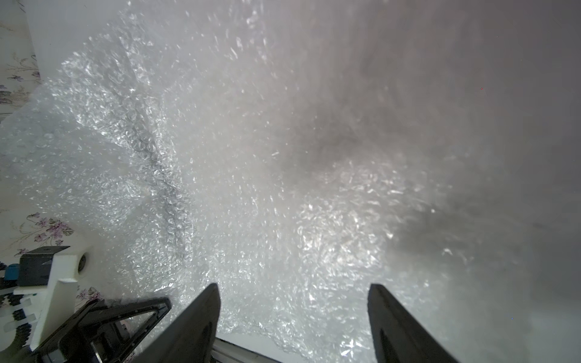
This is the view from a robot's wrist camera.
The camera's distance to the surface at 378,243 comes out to 11.5 centimetres.
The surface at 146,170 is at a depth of 23.6 centimetres.
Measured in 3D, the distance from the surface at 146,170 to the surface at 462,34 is 28.2 centimetres.
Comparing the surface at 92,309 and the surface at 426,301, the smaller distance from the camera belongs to the surface at 426,301.
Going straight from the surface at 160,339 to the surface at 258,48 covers 13.1 centimetres.
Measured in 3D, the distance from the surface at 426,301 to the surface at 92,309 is 32.7 centimetres.
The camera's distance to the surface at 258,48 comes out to 11.6 centimetres.
